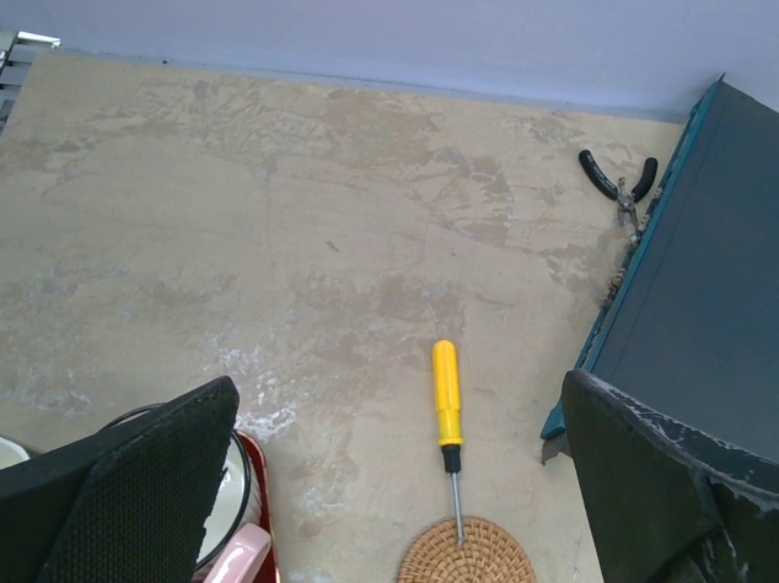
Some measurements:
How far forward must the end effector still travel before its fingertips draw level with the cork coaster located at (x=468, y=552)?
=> 3.0 cm.
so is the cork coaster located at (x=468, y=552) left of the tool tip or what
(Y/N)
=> N.
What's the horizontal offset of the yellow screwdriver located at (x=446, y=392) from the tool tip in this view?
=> 2.0 cm right.
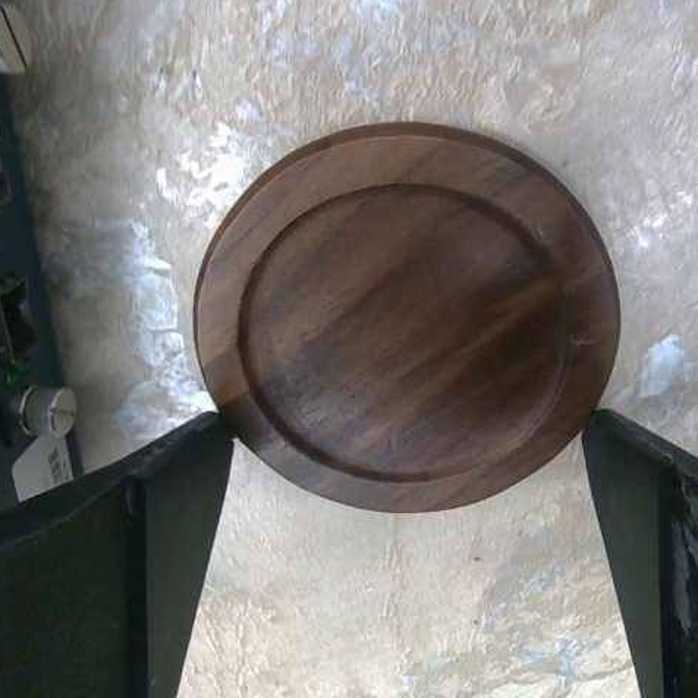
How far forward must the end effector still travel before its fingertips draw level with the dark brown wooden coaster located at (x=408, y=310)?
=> 0.7 cm.
